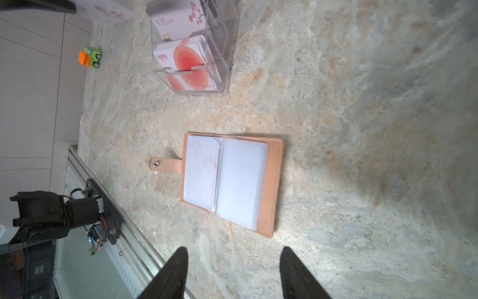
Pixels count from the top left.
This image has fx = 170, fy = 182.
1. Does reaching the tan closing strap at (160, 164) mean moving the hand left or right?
left
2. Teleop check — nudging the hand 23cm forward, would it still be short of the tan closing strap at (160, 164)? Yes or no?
no
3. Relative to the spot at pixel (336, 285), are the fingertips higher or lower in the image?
higher
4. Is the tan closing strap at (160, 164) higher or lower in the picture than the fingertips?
higher
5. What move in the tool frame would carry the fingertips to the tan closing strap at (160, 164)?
left: 12.1cm; down: 4.4cm; forward: 18.1cm
